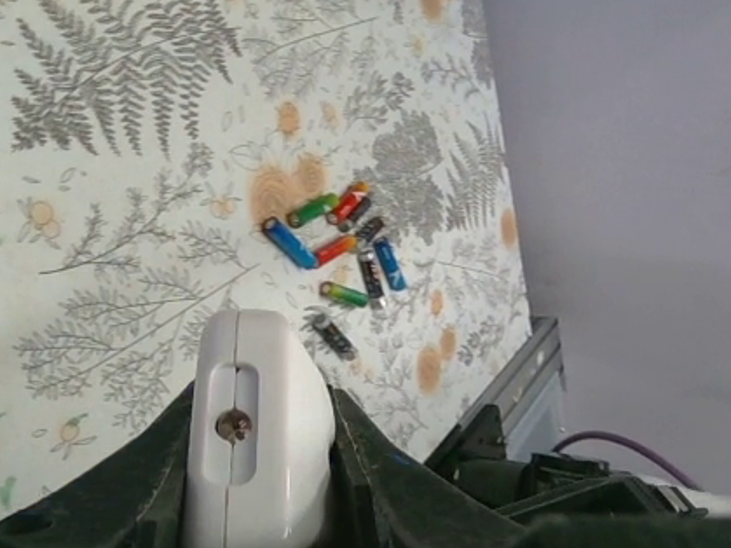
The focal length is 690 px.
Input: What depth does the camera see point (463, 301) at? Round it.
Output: 62 cm.
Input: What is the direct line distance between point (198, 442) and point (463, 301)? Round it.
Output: 53 cm.
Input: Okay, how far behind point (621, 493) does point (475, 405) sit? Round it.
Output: 43 cm.
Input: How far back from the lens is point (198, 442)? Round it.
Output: 9 cm.
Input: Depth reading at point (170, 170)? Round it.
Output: 33 cm.
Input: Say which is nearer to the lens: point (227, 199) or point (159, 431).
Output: Point (159, 431).
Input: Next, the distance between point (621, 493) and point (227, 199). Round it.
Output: 24 cm.
